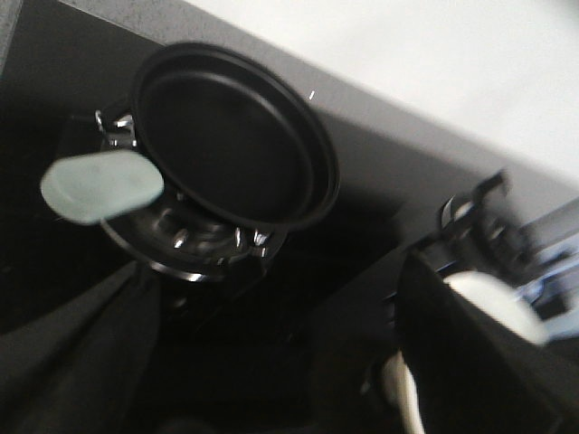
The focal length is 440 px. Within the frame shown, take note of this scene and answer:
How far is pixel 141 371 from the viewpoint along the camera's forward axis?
0.324 ft

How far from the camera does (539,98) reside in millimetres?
751

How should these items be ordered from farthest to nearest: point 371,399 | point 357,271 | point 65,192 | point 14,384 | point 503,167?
point 503,167, point 357,271, point 371,399, point 65,192, point 14,384

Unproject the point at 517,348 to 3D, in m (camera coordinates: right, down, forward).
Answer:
(0.039, 0.026, 0.076)

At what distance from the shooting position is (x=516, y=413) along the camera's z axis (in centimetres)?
6.9

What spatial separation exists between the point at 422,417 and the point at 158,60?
0.945 feet

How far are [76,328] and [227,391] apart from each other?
25.1cm

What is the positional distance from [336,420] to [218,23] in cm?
45.2

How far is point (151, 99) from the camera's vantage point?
0.31 metres

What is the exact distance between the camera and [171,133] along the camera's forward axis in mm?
312

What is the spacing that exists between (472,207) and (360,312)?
0.946 ft

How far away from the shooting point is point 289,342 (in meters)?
0.35

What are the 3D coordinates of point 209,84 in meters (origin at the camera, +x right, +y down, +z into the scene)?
(-0.065, -0.091, 0.359)

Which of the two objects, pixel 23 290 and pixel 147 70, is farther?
pixel 147 70

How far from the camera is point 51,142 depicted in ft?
1.08

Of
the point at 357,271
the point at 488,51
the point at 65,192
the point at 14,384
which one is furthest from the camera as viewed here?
the point at 488,51

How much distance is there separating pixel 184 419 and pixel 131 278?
21.8cm

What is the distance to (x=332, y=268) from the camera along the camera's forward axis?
42.7cm

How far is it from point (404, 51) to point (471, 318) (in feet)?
1.98

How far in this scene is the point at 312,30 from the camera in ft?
1.90

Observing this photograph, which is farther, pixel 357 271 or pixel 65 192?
pixel 357 271

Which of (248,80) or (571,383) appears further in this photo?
(248,80)

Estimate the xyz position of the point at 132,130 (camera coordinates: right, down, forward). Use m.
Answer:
(-0.103, -0.043, 0.290)
